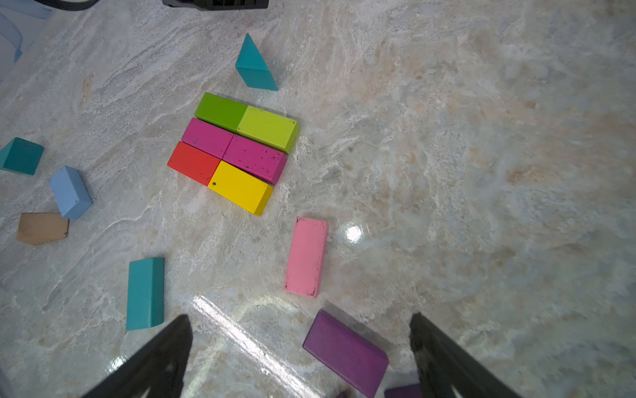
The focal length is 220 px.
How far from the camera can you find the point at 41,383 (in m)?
0.23

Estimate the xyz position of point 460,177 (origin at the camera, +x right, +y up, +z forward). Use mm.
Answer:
(136, 17, 193)

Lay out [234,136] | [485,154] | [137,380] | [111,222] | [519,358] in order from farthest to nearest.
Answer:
[111,222], [234,136], [485,154], [519,358], [137,380]

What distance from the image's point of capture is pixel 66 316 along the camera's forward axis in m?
0.25

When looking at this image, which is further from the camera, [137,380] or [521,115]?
[521,115]

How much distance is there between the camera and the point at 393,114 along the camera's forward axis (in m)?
0.22

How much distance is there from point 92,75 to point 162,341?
0.43 m

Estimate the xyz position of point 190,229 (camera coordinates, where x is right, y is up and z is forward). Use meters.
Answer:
(-0.121, -0.030, 0.238)

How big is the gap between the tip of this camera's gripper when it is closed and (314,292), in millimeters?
91

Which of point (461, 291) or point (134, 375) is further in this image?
point (461, 291)

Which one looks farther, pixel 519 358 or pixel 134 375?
pixel 519 358

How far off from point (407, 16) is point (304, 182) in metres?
0.20

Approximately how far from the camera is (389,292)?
0.606 ft

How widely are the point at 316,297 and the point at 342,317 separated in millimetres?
26

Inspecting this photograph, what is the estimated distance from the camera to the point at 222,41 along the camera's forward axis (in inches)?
11.39

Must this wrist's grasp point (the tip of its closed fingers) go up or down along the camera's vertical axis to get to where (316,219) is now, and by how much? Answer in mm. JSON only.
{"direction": "up", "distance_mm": 34}

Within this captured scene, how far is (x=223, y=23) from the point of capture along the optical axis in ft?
0.97

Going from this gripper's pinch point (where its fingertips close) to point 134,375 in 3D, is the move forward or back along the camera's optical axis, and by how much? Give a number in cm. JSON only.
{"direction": "back", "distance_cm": 3.1}

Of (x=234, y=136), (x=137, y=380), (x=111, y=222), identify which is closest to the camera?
(x=137, y=380)

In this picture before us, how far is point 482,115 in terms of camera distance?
200 mm

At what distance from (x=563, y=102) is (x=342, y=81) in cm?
19.0

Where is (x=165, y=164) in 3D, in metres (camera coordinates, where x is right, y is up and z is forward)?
(-0.165, 0.038, 0.265)

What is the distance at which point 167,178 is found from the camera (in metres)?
0.26

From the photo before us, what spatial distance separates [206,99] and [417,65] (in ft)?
0.75

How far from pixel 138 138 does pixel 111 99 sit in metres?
0.09

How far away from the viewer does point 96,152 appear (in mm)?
295

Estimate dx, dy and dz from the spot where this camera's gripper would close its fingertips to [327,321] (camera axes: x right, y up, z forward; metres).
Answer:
(0.018, -0.040, 0.082)
